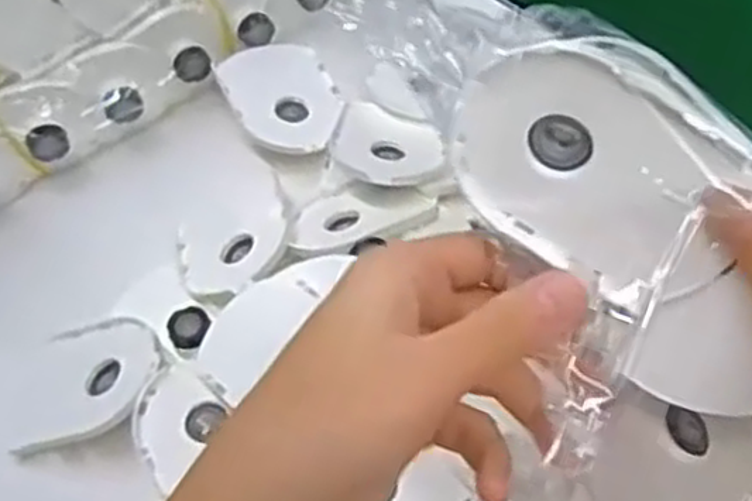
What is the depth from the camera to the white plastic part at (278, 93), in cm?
52.3
